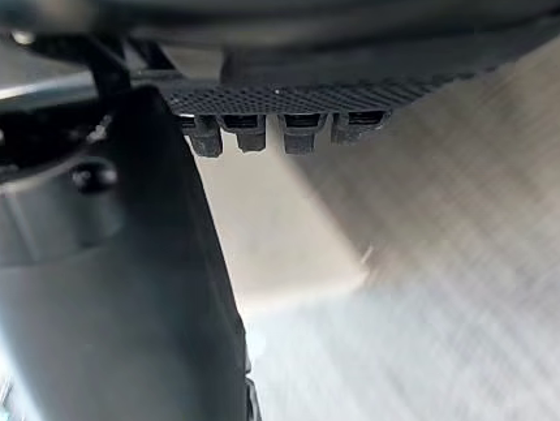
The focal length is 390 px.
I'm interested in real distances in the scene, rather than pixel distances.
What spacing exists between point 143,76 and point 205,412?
53 millimetres

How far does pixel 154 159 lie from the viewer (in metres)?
0.051

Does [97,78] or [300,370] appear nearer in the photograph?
[97,78]

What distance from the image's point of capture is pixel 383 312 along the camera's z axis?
2.220 feet

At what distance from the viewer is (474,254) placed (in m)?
0.593

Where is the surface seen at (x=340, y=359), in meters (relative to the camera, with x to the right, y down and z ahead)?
(0.111, 0.274, 0.722)

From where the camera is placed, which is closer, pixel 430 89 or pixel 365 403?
pixel 430 89

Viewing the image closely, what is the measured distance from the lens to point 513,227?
1.850ft

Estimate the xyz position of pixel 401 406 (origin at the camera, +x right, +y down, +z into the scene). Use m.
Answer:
(0.202, 0.326, 0.653)

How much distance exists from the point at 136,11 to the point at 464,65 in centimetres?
4.7

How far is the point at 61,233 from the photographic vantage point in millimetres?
45

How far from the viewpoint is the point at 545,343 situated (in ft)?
1.768

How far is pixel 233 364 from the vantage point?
0.064 m

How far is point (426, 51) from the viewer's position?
0.058 m

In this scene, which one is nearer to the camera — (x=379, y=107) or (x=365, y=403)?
(x=379, y=107)

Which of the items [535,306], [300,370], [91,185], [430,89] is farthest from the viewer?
[300,370]

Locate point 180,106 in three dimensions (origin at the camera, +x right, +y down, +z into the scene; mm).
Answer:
(-20, -21, 79)

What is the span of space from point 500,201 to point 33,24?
0.630 metres

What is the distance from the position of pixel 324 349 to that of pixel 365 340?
0.089 metres

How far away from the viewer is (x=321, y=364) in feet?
2.453

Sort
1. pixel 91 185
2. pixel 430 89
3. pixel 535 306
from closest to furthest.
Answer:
pixel 91 185
pixel 430 89
pixel 535 306

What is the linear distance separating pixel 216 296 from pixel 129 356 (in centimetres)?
1.4

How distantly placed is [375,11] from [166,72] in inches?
1.29
